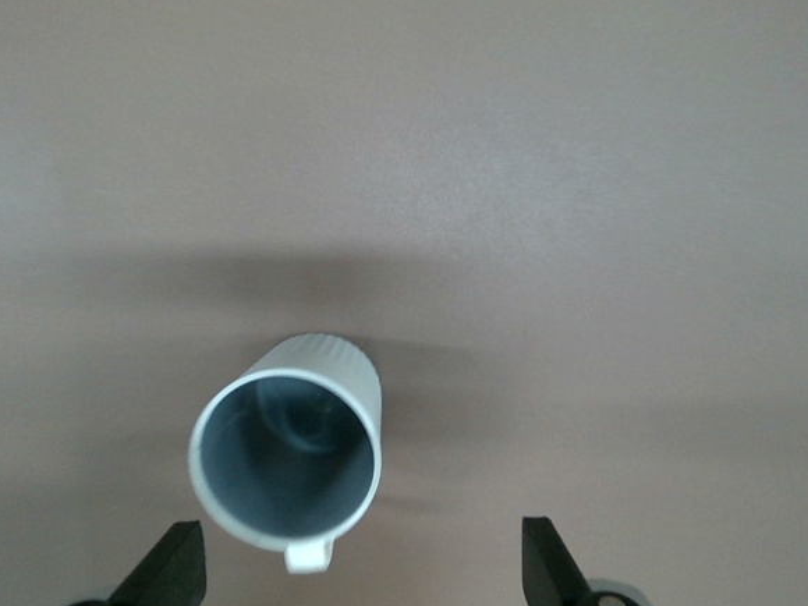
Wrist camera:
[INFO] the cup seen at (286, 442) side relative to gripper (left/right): Left
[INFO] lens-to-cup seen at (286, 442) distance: 32.9 cm
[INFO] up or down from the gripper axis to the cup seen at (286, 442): Down
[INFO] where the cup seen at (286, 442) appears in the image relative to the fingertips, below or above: Above
